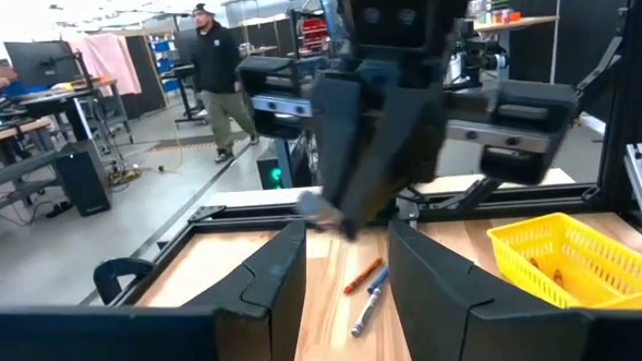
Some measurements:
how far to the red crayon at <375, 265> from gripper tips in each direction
Right: 0.07 m, down: 0.24 m, forward: 0.35 m.
